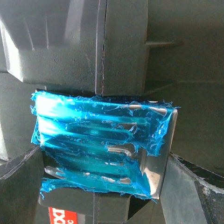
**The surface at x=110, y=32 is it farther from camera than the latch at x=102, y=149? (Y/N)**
N

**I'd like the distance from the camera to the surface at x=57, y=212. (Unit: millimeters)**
about 155 mm

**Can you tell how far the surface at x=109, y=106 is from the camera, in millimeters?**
about 97 mm

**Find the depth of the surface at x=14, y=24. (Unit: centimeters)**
about 9.5 cm

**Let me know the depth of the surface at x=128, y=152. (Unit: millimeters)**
about 107 mm

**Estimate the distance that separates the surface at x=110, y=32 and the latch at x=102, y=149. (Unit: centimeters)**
about 5.9 cm

